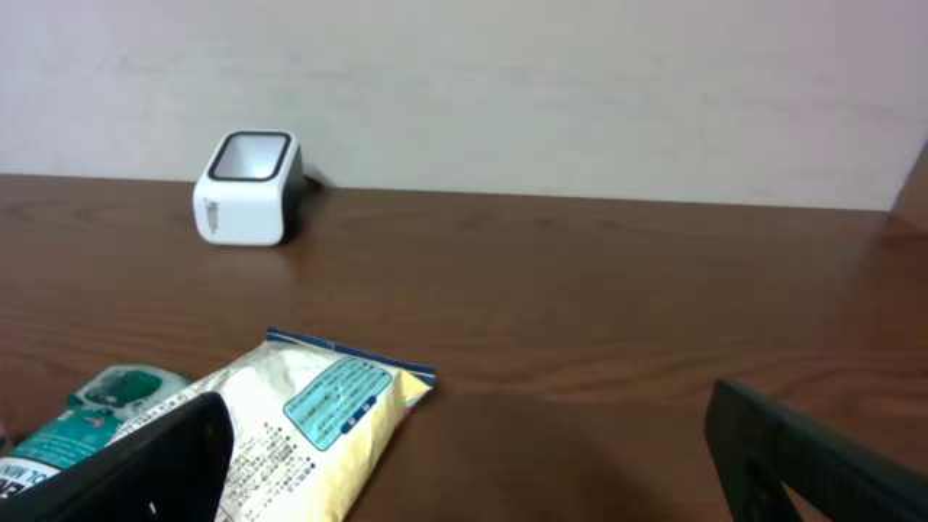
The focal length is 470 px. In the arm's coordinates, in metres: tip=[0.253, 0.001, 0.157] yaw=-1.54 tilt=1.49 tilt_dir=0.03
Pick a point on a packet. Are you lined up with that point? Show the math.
Packet: at (321, 398)
Where the gripper would land if lowered vertically: below the image
Gap right in the image ≈ -0.076 m
Gap up in the image ≈ 0.122 m
Image right, in the arm's axes = (cos(yaw), sin(yaw)) = (cos(-1.54), sin(-1.54)) = (0.031, -1.000)
Image up, in the arm's axes = (-sin(yaw), cos(yaw)) = (1.000, 0.031)
Move = gap right · image right + gap up · image up = -0.076 · (0.031, -1.000) + 0.122 · (1.000, 0.031) = (0.120, 0.080) m
Goal = tip + move = (0.253, 0.001) + (0.120, 0.080) = (0.373, 0.081) m
Distance to move = √(0.120² + 0.080²) = 0.144 m
Lined up (within 0.02 m)? 0.144 ≥ 0.02, so no
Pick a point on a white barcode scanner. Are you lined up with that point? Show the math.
White barcode scanner: at (250, 189)
Where the gripper would land if lowered vertically: below the image
Gap right in the image ≈ -0.202 m
Gap up in the image ≈ 0.352 m
Image right, in the arm's axes = (cos(yaw), sin(yaw)) = (cos(-1.54), sin(-1.54)) = (0.031, -1.000)
Image up, in the arm's axes = (-sin(yaw), cos(yaw)) = (1.000, 0.031)
Move = gap right · image right + gap up · image up = -0.202 · (0.031, -1.000) + 0.352 · (1.000, 0.031) = (0.346, 0.213) m
Goal = tip + move = (0.253, 0.001) + (0.346, 0.213) = (0.599, 0.214) m
Distance to move = √(0.346² + 0.213²) = 0.406 m
Lined up (within 0.02 m)? 0.406 ≥ 0.02, so no
